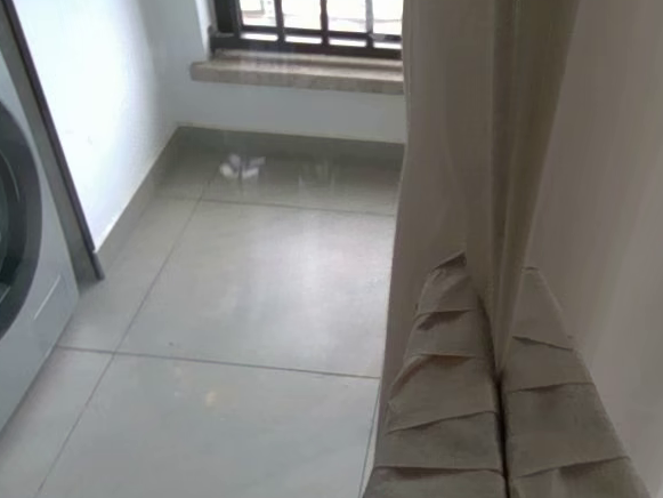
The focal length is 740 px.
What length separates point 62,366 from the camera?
1.61 meters

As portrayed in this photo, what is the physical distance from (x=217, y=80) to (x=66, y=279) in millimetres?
743

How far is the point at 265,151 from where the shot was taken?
217.5 centimetres

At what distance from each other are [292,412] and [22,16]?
903mm

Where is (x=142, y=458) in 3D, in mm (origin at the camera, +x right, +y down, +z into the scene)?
(-353, 400, 1421)

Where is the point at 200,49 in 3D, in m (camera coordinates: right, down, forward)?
(-0.340, -0.523, 2.079)

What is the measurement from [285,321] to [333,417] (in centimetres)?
28.8

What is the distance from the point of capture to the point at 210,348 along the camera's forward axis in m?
1.62

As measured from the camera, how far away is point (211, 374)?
1568 mm

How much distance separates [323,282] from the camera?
176.1 cm

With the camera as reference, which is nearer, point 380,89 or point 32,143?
point 32,143

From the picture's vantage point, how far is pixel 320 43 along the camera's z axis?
2.13m

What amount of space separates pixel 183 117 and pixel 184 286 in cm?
64.6

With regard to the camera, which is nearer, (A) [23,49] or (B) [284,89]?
(A) [23,49]

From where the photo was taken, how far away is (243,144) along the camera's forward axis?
2.23m

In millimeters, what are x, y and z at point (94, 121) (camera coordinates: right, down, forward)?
(-527, -280, 1776)

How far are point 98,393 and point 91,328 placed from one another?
0.629 ft

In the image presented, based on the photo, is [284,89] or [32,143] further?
[284,89]

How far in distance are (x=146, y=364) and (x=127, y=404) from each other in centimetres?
10.5

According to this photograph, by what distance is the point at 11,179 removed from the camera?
4.647 ft

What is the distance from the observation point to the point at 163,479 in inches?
54.39
